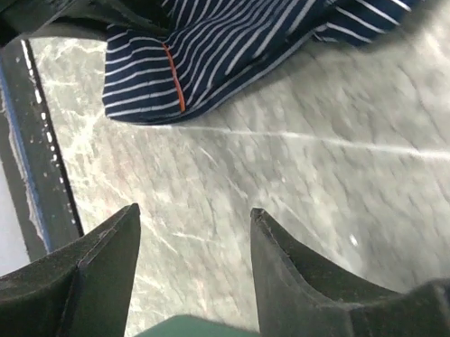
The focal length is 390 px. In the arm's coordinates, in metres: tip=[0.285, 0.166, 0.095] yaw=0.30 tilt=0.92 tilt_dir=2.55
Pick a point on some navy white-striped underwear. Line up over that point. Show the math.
Navy white-striped underwear: pixel (249, 2)
Spot straight below the gripper: (298, 176)
Error right in the picture ≈ -0.027 m
Error up in the picture ≈ 0.091 m
Picture right, in the arm's axes = (cos(yaw), sin(yaw)) = (cos(0.30), sin(0.30)) = (0.955, 0.296)
Picture up, in the arm's axes = (-sin(yaw), cos(yaw)) = (-0.296, 0.955)
Move = error right × picture right + error up × picture up = -0.027 × (0.955, 0.296) + 0.091 × (-0.296, 0.955) = (-0.053, 0.079) m
Target = tip + move = (0.285, 0.166) + (-0.053, 0.079) = (0.232, 0.245) m
Length of the move = √((-0.053)² + 0.079²) = 0.095 m
Lined up before the move (within 0.02 m)? 0.095 ≥ 0.02, so no
